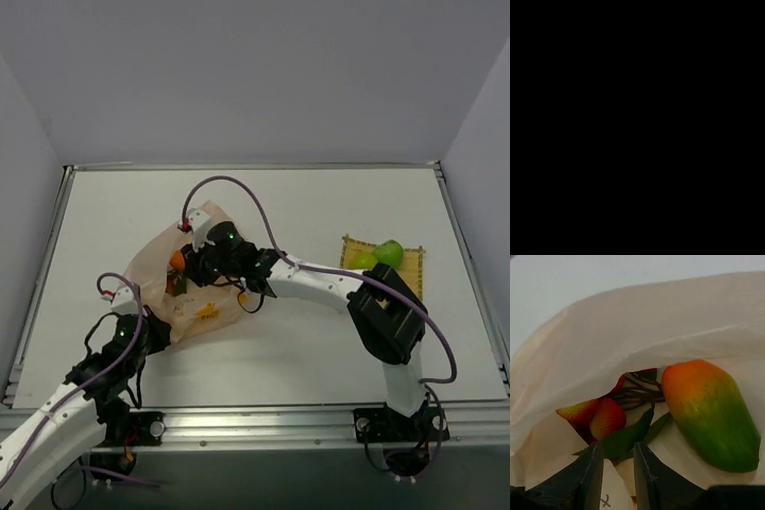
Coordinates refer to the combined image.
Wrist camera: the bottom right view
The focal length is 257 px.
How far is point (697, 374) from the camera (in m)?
0.217
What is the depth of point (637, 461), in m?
0.125
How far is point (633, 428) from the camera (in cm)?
23.3
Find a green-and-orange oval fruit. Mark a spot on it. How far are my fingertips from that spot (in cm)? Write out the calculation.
Where the fingertips would meet: at (617, 446), depth ≈ 14.9 cm
Green-and-orange oval fruit: at (711, 414), depth ≈ 21.0 cm
Forward = object depth - fingertip depth = 21.0 - 14.9 = 6.1 cm
Right of the fingertips ≈ 7.7 cm
Down from the fingertips ≈ -1.7 cm
Distance = √(forward² + right² + down²) = √(6.1² + 7.7² + (-1.7)²) = 10.0 cm
